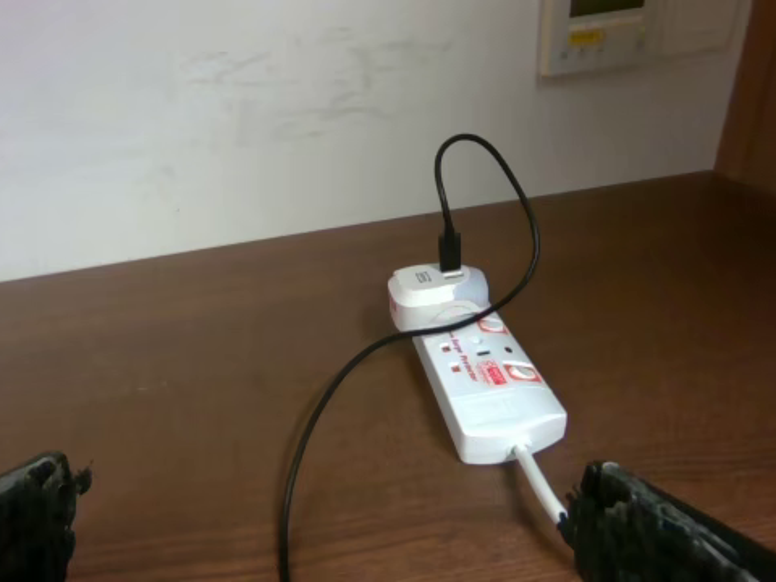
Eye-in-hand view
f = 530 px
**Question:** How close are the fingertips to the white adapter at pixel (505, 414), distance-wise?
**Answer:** Approximately 23.4cm.

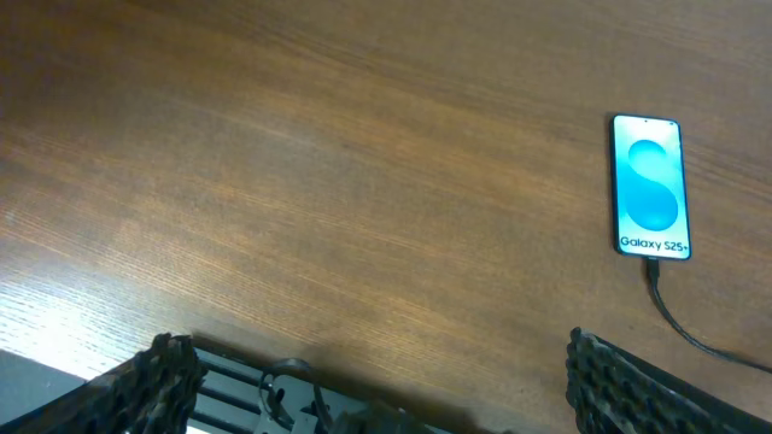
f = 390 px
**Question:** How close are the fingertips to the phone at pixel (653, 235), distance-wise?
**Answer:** Approximately 41.0cm.

